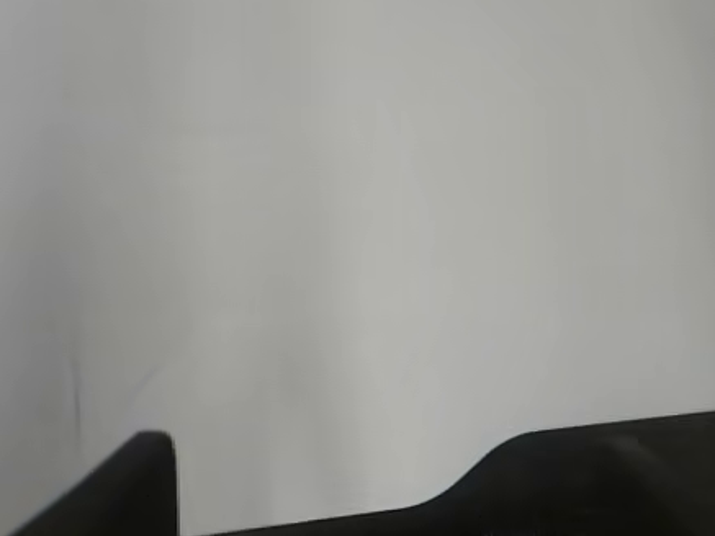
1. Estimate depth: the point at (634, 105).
15.8 in.
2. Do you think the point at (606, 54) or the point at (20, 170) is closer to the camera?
The point at (20, 170).
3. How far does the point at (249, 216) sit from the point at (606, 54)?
7.9 in.
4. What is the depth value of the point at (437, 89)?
15.3 in.
